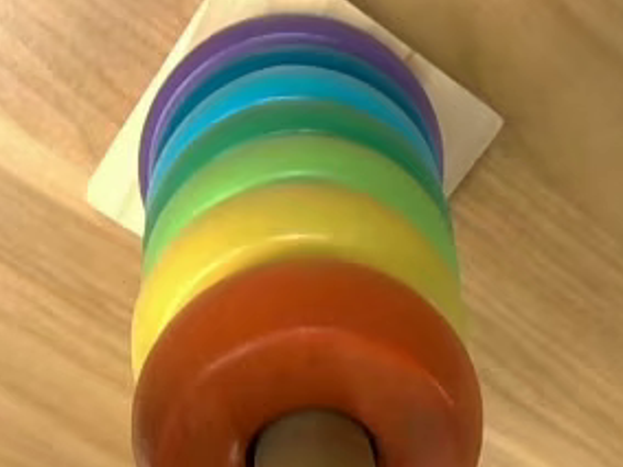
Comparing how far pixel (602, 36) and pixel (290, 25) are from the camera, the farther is pixel (602, 36).
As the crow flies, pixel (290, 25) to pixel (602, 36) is 10.1 centimeters.
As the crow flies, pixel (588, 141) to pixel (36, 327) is 17.9 centimeters.
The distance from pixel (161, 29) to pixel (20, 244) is 7.8 centimeters.
